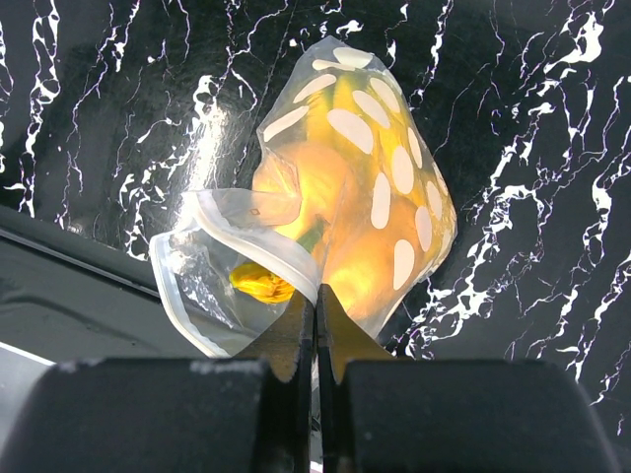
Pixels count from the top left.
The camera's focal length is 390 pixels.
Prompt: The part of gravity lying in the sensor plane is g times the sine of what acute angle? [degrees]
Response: about 13°

